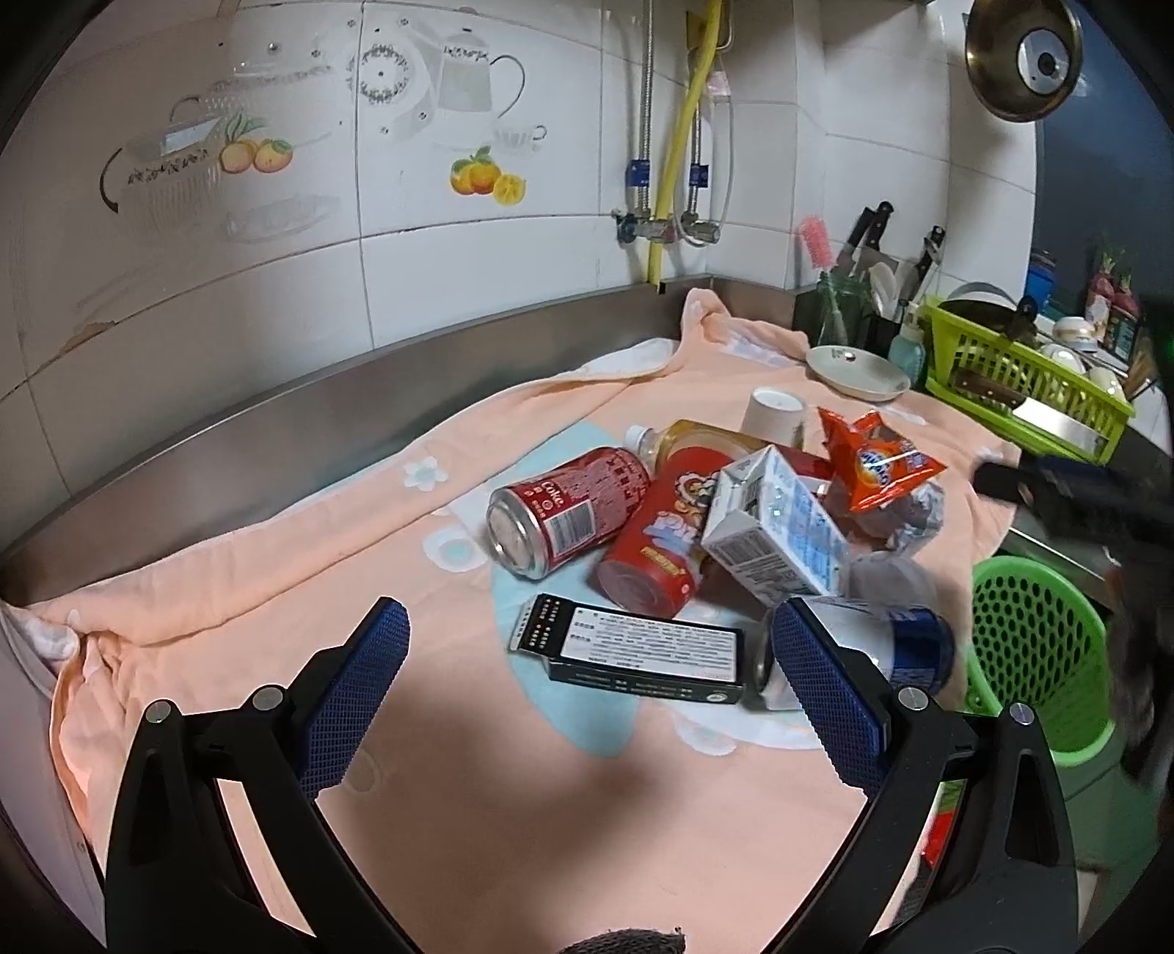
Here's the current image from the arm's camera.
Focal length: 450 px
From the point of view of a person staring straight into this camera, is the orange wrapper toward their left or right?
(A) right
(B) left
(B)
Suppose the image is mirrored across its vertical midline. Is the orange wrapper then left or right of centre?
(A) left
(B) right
(A)
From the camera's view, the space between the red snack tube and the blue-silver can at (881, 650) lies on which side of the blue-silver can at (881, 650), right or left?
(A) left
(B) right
(A)
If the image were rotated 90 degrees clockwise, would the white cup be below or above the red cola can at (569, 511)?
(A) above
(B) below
(B)
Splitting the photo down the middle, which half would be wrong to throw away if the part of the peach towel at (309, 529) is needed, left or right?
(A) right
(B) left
(B)
